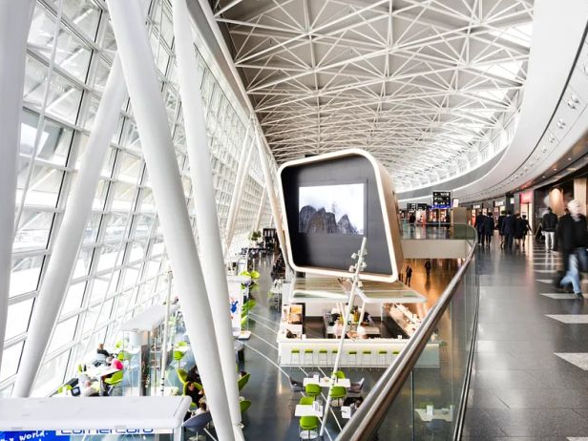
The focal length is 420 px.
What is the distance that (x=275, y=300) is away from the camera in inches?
1139

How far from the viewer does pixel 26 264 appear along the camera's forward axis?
12315 mm

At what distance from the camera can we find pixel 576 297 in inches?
358

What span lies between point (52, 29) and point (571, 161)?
83.8ft

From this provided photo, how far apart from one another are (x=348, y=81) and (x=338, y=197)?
23634mm

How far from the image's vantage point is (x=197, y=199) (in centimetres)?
1044

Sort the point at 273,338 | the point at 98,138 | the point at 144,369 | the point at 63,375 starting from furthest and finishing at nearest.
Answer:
1. the point at 273,338
2. the point at 63,375
3. the point at 144,369
4. the point at 98,138

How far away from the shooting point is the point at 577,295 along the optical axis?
9.20 metres

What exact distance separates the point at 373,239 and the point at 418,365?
13.0m

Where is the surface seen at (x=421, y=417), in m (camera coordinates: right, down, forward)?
(0.74, 1.14, 2.43)

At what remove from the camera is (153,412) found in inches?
194

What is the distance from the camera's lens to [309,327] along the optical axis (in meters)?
24.6

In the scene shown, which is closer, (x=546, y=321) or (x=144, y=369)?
(x=546, y=321)

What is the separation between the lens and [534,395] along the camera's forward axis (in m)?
4.35

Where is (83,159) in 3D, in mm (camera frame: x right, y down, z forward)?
(-4191, -1207, 8408)

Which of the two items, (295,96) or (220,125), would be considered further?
(295,96)

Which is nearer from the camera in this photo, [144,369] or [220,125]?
[144,369]

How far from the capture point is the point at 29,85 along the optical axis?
1066cm

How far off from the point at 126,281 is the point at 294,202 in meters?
10.5

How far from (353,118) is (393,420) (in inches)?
1891

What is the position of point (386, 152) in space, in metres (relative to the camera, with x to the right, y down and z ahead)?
(15.92, -11.78, 72.78)

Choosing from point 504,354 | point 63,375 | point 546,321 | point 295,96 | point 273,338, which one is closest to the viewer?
point 504,354

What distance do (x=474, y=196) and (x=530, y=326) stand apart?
2241 inches
